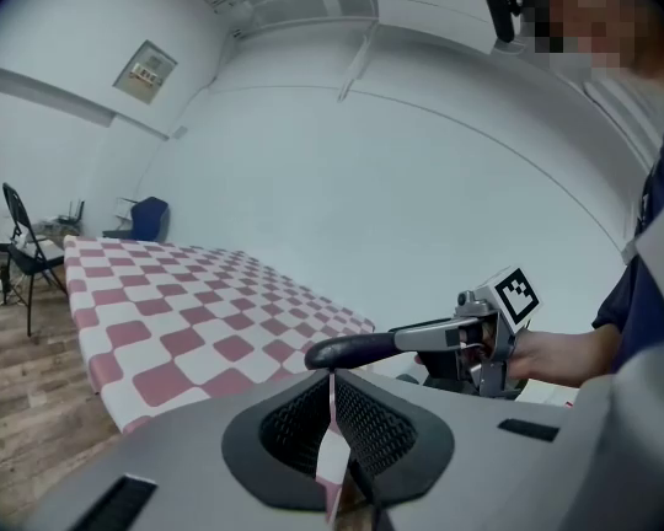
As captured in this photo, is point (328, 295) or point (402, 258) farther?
point (328, 295)

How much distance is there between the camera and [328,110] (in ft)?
3.544

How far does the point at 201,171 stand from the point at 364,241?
1557mm

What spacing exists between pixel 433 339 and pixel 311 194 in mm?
1082

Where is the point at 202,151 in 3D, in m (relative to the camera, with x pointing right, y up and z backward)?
(-1.189, 1.068, -1.370)

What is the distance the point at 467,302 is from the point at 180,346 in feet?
1.645

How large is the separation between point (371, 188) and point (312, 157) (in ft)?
1.439

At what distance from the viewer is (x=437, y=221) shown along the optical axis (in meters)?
0.923

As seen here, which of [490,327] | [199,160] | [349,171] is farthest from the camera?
[199,160]

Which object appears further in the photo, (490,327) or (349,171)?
(349,171)

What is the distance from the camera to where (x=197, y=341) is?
325 mm

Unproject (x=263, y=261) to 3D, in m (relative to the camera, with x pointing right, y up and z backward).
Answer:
(-0.454, 0.031, -1.193)

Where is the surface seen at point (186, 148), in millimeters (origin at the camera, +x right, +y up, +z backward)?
(-1467, 1216, -1430)

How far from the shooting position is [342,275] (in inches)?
41.65

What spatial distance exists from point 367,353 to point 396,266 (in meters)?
0.846

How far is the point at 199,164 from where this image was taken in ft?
4.501

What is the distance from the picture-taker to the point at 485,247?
2.799 ft

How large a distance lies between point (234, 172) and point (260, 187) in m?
0.314

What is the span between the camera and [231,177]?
126.9 centimetres

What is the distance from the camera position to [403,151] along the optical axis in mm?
965

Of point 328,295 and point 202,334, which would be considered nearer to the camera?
point 202,334

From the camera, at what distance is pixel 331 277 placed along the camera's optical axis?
107.5cm

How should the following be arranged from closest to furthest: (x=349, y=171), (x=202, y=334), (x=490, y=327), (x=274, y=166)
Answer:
(x=490, y=327)
(x=202, y=334)
(x=349, y=171)
(x=274, y=166)
